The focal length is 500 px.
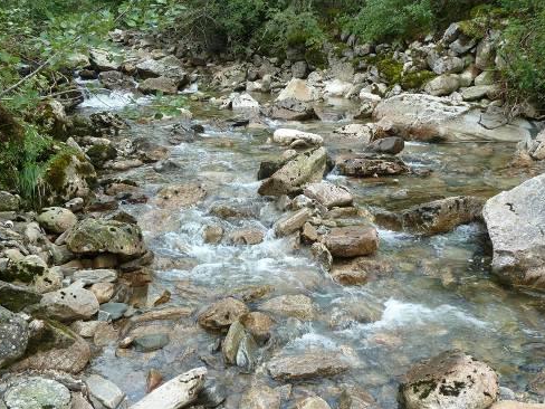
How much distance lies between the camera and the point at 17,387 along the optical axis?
11.1ft

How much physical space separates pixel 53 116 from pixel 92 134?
1.87 metres

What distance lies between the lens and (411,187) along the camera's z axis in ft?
28.7

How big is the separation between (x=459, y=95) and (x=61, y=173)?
10.7m

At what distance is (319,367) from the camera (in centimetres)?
418

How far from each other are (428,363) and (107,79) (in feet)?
59.8

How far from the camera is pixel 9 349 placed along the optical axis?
12.1 ft

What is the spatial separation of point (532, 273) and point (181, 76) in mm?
18381

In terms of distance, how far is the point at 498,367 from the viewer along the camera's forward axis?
4.27 meters

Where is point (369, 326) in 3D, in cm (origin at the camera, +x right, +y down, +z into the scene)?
(94, 120, 490)

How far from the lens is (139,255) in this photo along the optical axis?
594 centimetres

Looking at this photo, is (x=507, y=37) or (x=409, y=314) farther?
(x=507, y=37)

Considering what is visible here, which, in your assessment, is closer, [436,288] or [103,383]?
[103,383]

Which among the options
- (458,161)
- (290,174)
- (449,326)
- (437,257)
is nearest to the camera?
(449,326)

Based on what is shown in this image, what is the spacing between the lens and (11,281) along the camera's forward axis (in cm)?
464

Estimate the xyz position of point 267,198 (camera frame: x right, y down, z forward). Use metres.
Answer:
(-0.09, -0.10, 8.15)

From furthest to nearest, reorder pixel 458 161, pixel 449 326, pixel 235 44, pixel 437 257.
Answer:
pixel 235 44, pixel 458 161, pixel 437 257, pixel 449 326

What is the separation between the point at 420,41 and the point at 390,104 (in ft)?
15.3

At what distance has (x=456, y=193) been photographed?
327 inches

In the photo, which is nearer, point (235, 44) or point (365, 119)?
point (365, 119)

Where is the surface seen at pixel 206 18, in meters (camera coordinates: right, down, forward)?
(-3.22, -9.00, 23.84)

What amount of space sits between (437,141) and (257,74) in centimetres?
1160

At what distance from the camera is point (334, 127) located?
13.4 metres
